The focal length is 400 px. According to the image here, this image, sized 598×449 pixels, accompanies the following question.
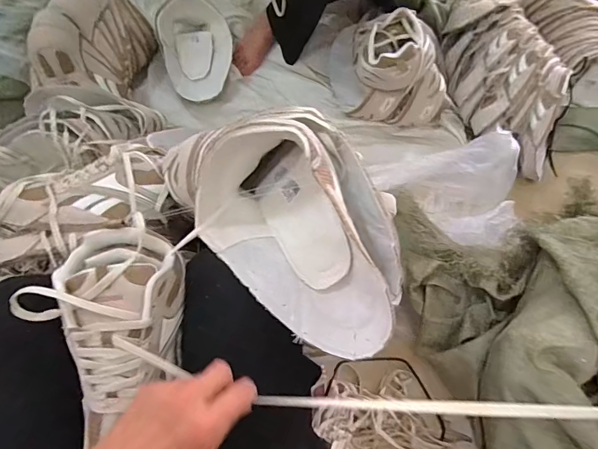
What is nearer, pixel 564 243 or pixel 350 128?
pixel 564 243

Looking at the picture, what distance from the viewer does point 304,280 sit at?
0.400 metres

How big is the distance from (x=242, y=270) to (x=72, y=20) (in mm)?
770

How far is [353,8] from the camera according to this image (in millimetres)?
1069

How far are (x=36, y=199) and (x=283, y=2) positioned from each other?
69.5 cm

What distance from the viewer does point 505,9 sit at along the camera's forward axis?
93.0cm

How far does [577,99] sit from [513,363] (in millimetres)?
749

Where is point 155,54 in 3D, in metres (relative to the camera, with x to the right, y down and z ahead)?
(-0.366, -0.433, 1.011)

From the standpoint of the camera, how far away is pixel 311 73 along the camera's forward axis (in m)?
1.053

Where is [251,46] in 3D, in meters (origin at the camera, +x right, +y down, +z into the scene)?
(-0.127, -0.470, 1.054)

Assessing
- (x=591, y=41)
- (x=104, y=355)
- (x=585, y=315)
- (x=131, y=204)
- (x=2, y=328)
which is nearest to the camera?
(x=104, y=355)

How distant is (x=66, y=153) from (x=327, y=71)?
2.201 feet

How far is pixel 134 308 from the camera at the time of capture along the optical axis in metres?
0.365

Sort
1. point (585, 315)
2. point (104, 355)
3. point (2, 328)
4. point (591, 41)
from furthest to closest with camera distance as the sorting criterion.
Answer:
point (591, 41)
point (585, 315)
point (2, 328)
point (104, 355)

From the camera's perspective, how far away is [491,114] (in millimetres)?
900

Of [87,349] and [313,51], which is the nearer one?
[87,349]

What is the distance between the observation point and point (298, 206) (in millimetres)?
425

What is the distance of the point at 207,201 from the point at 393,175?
53.9cm

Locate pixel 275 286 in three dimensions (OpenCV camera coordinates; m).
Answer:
(-0.024, 0.062, 0.395)

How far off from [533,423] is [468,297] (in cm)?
26.9

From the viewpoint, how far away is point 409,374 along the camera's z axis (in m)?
0.748

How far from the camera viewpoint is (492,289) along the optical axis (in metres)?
0.734
